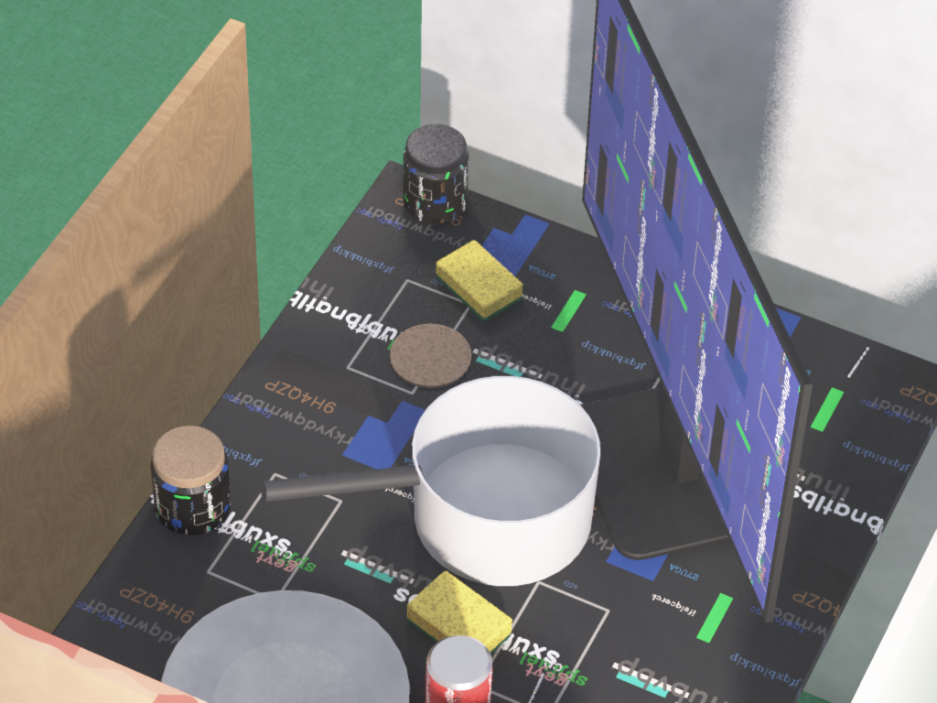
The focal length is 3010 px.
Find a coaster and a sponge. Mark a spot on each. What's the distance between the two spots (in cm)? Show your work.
Coaster: pixel (430, 355), depth: about 342.6 cm
Sponge: pixel (479, 280), depth: about 347.0 cm
Difference in the image plane: about 10.3 cm
Depth difference = 347.0 - 342.6 = 4.4 cm
Total distance = sqrt(difference in the image plane^2 + depth difference^2) = sqrt(10.3^2 + 4.4^2) = 11.2 cm
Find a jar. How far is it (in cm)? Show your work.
Position in the image: (190, 481)
Edge pixels: (185, 425), (195, 534)
Apparent size = sqrt((195 - 185)^2 + (534 - 425)^2) = 109 px
True size: about 11.9 cm
Distance = focal length * true size / apparent size = 3010 * 11.9 / 109 = 328.6 cm
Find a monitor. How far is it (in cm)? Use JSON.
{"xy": [693, 329], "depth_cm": 308.0}
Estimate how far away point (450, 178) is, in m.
3.504
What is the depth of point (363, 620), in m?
3.167
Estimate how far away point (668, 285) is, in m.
3.136
